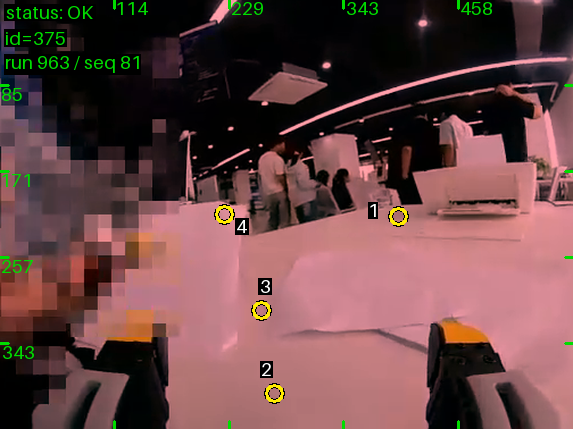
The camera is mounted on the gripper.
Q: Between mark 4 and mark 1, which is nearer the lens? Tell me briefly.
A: That would be mark 4.
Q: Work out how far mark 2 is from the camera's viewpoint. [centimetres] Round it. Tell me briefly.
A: Around 12 centimetres.
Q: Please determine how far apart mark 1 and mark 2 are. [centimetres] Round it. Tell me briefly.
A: Estimated: 74 centimetres.
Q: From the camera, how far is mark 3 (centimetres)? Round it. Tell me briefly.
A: Depth: 25 centimetres.
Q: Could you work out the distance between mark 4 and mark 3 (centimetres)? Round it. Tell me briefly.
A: Somewhere around 18 centimetres.
